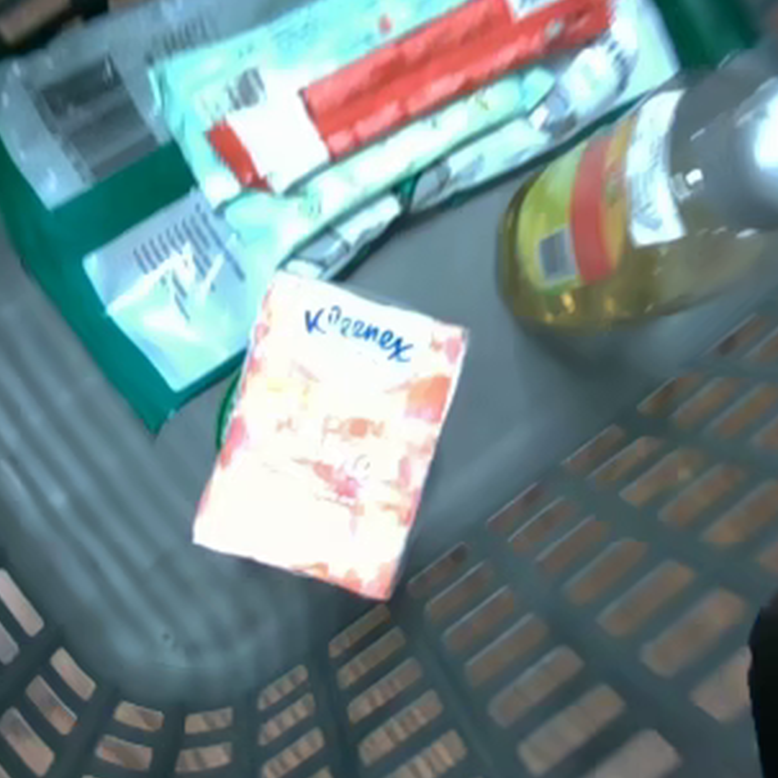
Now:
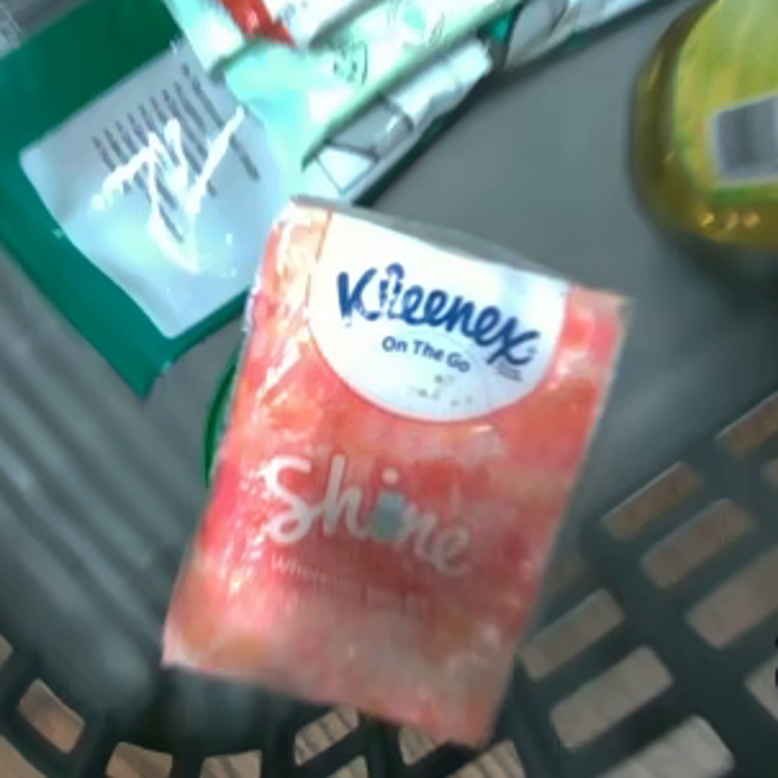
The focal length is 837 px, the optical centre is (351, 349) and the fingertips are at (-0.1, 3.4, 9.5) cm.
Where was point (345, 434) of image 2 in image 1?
[308, 399]
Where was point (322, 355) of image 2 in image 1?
[295, 355]
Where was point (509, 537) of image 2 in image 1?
[401, 462]
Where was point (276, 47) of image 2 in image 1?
[261, 194]
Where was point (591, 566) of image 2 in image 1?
[476, 549]
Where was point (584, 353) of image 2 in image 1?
[442, 357]
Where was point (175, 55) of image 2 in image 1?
[192, 198]
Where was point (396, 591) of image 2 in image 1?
[335, 494]
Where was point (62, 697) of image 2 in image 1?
[79, 664]
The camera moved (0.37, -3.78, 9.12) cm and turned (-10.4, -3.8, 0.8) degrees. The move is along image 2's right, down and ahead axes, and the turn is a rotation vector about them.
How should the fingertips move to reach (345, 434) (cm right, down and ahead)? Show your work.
Same point in image 1: (308, 399)
Lens distortion: small
Without the rotation = (308, 399) rotated by (10.4, 3.8, -0.8) degrees = (363, 247)
Disparity in y = 247 - 434 = -187 px
Pixels from centre = 247 - 349 = -102 px
Depth = (focal length * move down - pixels from centre * move ahead) / disparity = (837 * (-3.78) - (-102) * 9.12) / (-187) = (-3163.86 - (-930.24)) / (-187) = -2233.62 / (-187) = 11.9 cm
Right of the camera = (x - centre x) * depth / focal length = (345 - 351) * 11.9 / 837 = -0.1 cm
Down from the camera = (y - centre y) * depth / focal length = (434 - 349) * 11.9 / 837 = 1.2 cm
Offset = (right, down, depth) - fingertips = (-0.1, 1.2, 11.9) - (-0.1, 3.4, 9.5) = (0.0, -2.2, 2.4) cm
Between the fingers? no
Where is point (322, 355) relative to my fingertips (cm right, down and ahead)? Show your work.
Same point in image 1: (295, 355)
Lens distortion: small
Without the rotation = (295, 355) rotated by (10.4, 3.8, -0.8) degrees = (349, 202)
Disparity in y = 202 - 355 = -153 px
Pixels from centre = 202 - 349 = -147 px
Depth = (focal length * move down - pixels from centre * move ahead) / disparity = (837 * (-3.78) - (-147) * 9.12) / (-153) = (-3163.86 - (-1340.64)) / (-153) = -1823.22 / (-153) = 11.9 cm
Right of the camera = (x - centre x) * depth / focal length = (322 - 351) * 11.9 / 837 = -0.4 cm
Down from the camera = (y - centre y) * depth / focal length = (355 - 349) * 11.9 / 837 = 0.1 cm
Offset = (right, down, depth) - fingertips = (-0.4, 0.1, 11.9) - (-0.1, 3.4, 9.5) = (-0.3, -3.3, 2.4) cm
Between the fingers? no
